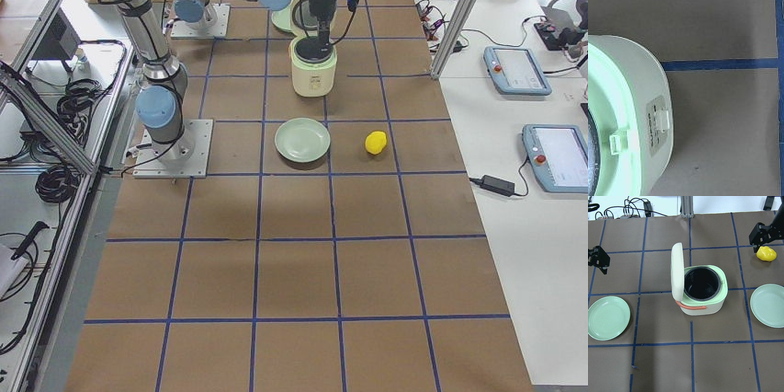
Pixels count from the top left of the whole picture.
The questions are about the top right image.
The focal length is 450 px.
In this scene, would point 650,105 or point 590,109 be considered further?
point 650,105

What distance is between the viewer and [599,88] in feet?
1.062

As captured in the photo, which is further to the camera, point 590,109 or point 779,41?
point 779,41

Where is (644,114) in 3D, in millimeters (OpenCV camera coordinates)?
(-30, 12, 353)

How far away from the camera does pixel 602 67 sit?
32.4 cm

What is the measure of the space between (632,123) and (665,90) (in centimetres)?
11.4

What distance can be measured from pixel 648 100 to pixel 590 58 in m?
0.067

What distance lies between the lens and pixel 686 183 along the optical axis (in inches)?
19.74

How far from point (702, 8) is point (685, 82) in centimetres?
8.1

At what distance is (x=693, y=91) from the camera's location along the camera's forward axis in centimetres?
48.6

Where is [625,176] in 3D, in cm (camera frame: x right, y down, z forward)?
(-4.1, 5.4, 33.1)

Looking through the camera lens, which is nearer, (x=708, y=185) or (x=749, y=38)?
(x=749, y=38)

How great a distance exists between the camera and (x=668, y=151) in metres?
0.444

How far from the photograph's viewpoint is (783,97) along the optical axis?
1.539 ft

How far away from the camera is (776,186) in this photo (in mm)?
484

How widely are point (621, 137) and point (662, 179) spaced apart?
0.196 metres

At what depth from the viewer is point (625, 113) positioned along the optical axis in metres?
0.329
